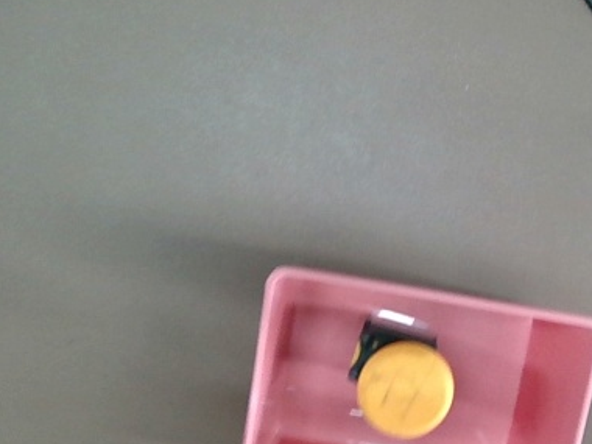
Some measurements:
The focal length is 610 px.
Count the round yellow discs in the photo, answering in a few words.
one round disc
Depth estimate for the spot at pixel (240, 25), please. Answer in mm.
310
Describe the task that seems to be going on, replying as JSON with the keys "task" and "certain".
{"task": "possibly picking an object from a container or placing one in it", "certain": false}
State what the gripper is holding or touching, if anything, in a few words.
nothing visible; no gripper in view
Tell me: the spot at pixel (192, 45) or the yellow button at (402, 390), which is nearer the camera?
yellow button at (402, 390)
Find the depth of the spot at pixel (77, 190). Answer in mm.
319
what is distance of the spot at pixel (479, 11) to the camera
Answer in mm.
301
